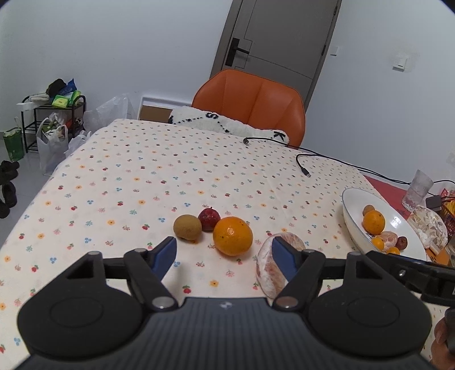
Operator: Does the large orange at (233, 235) stretch wider than 9 cm?
1. No
2. Yes
Robot: 1. No
Operator: Can you tell me which is farther away, the large orange at (233, 235) or the red fruit at (209, 217)?
1. the large orange
2. the red fruit
Robot: 2. the red fruit
Operator: Edge to edge, how wide is the yellow-green fruit at (187, 225) in cm? A rough figure will do.
Robot: 3 cm.
Operator: How far is the yellow-green fruit at (187, 225) from me, looking through this camera?
1. 29 cm
2. 44 cm
3. 66 cm
4. 20 cm
Robot: 4. 20 cm
Operator: In the actual world, the yellow-green fruit at (187, 225) is how far from the red fruit at (209, 217)?
1. 9 cm
2. 4 cm
3. 3 cm
4. 6 cm
Robot: 3. 3 cm
